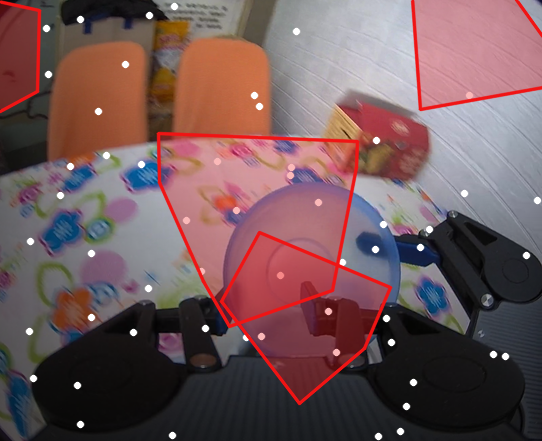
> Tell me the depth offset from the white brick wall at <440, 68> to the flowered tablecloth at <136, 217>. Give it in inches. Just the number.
-5.3
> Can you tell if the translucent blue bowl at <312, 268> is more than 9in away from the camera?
no
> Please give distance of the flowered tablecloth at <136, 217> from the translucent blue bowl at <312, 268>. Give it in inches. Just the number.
10.6
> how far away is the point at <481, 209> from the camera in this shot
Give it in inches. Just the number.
17.4
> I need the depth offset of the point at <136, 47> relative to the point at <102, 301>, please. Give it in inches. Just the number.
12.7
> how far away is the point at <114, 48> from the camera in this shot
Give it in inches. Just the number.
19.9
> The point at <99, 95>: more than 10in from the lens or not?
yes
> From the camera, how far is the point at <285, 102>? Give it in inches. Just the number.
40.8
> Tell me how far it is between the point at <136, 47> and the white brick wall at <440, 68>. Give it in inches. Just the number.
34.0
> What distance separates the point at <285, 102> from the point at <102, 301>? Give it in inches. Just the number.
41.6
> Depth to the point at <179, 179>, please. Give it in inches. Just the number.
14.7
